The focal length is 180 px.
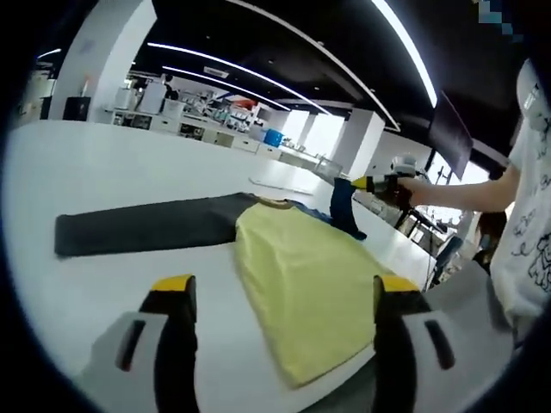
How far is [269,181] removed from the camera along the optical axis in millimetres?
712

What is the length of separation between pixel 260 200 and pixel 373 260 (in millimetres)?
335

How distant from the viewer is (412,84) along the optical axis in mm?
2184

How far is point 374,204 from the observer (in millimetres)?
3203

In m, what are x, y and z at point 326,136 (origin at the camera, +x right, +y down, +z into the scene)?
(1.487, -2.238, 5.827)

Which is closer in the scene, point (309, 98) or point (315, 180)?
point (315, 180)

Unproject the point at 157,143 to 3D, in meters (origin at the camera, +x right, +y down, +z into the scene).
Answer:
(-0.562, -0.260, 0.636)

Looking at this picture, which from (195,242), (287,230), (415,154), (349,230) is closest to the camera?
(195,242)

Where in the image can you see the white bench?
[112, 168]

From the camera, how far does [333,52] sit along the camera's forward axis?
2389 millimetres

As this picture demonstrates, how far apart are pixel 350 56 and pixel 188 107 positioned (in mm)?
4750

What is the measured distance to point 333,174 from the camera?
3.192 metres

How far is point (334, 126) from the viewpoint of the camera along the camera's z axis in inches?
220.69

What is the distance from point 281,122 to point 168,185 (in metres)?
6.355

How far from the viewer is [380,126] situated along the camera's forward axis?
433.4 cm

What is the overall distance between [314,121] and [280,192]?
19.889 feet

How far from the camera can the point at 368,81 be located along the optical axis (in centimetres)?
295.1

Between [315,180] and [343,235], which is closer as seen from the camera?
[343,235]
